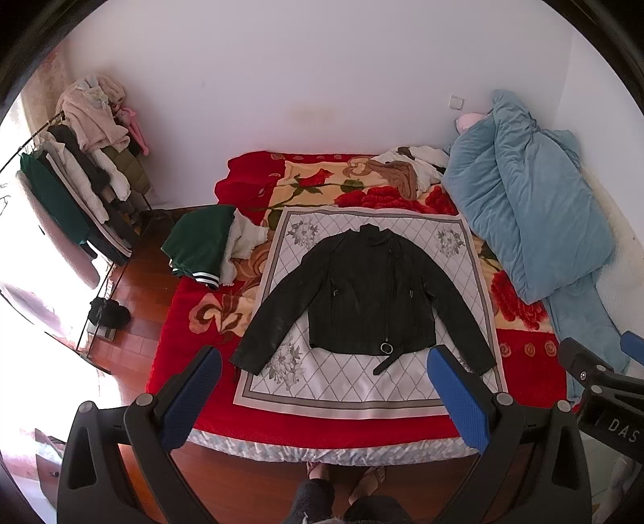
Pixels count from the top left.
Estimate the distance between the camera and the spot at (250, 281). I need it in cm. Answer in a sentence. It's roughly 85.3 cm from the lens.
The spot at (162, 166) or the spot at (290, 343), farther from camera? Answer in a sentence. The spot at (162, 166) is deeper.
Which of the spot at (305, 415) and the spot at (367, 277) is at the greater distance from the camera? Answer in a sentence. The farther one is the spot at (367, 277).
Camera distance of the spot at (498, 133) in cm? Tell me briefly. Roughly 85.9 cm from the viewpoint.
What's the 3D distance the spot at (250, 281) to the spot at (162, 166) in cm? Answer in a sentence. I'd say 132.0 cm.
